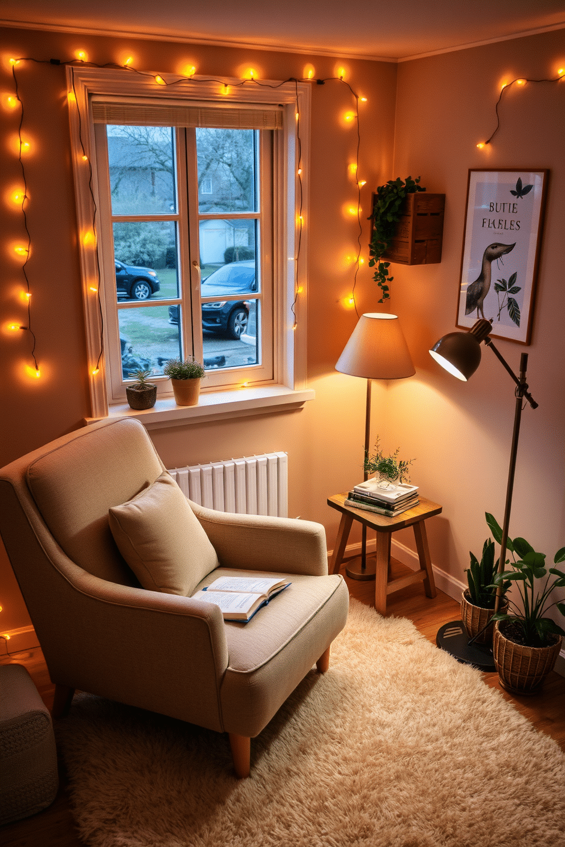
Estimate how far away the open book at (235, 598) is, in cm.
252.9
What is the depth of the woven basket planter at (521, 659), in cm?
268.6
